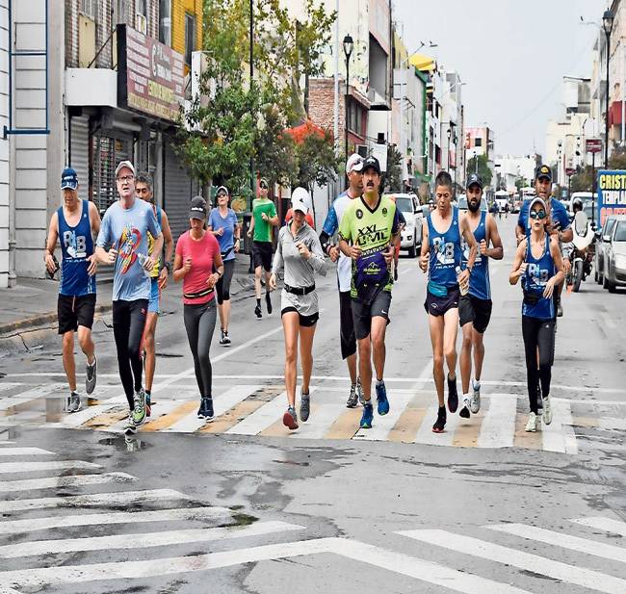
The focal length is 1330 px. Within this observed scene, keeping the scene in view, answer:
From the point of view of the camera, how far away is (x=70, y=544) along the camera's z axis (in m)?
6.98

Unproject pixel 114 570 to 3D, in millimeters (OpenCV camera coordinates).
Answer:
(-966, 1328, 6445)

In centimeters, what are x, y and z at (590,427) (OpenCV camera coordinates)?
(234, 110, 1117)

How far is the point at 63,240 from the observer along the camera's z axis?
1205 cm

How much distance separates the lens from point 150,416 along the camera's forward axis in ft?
38.0

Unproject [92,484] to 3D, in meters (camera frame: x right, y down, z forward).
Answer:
(-1.42, 1.21, 8.55)

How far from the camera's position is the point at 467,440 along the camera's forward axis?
1045 cm

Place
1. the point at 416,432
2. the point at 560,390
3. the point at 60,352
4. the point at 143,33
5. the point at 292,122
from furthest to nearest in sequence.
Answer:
1. the point at 292,122
2. the point at 143,33
3. the point at 60,352
4. the point at 560,390
5. the point at 416,432

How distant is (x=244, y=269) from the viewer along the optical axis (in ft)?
117

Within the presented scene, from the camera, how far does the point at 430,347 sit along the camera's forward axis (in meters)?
17.6

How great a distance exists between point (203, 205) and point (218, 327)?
8.72 m

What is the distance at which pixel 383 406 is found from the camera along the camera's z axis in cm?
1115

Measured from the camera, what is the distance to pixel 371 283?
1087cm

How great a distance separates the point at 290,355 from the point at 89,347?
2323 mm

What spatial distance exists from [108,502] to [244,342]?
10.1 m

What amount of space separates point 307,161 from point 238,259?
7.79 meters

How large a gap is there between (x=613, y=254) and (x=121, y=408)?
1960cm

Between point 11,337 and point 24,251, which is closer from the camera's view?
point 11,337

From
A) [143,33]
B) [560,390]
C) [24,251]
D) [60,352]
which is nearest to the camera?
[560,390]

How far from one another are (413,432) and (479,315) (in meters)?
1.59

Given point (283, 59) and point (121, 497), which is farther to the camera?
point (283, 59)

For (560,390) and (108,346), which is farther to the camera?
(108,346)

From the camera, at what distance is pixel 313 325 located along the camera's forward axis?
11.3 meters
